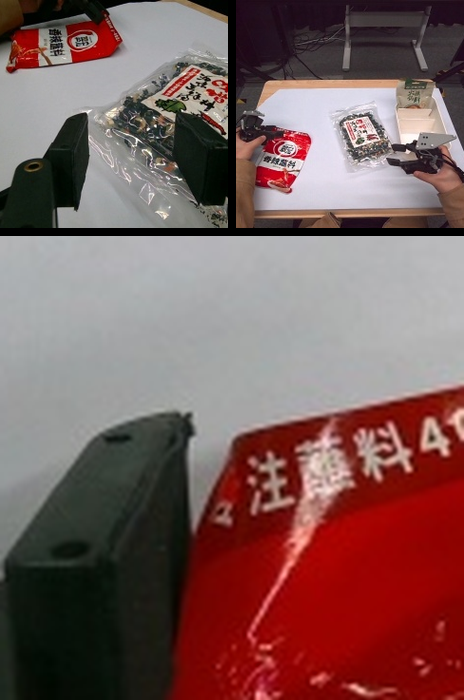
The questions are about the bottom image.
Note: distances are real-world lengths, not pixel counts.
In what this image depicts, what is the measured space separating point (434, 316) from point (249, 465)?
55mm

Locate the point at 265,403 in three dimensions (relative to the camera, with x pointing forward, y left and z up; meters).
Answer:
(0.129, -0.005, 0.009)

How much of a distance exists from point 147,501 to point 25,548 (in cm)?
1.4

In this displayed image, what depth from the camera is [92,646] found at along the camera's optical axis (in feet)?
0.243

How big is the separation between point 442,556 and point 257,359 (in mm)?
43

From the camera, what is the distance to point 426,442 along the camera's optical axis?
11.2cm

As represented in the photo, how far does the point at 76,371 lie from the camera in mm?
126

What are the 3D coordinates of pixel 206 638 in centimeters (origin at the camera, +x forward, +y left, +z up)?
(10.1, 0.3, -2.0)

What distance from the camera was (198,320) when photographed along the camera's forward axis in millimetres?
133

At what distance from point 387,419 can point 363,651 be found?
0.100ft

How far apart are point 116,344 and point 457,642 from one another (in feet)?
0.214

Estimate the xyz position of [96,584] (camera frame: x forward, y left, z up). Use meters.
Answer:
(0.073, 0.011, -0.010)

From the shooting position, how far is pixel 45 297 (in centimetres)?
13.1

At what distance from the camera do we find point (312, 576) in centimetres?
10.4

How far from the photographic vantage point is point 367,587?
10.5cm

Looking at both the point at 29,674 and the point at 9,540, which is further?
the point at 9,540

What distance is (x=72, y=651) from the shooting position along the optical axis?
7.4 centimetres

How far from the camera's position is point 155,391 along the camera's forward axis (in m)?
0.127

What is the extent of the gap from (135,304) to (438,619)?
0.065 m

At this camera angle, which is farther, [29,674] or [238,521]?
[238,521]
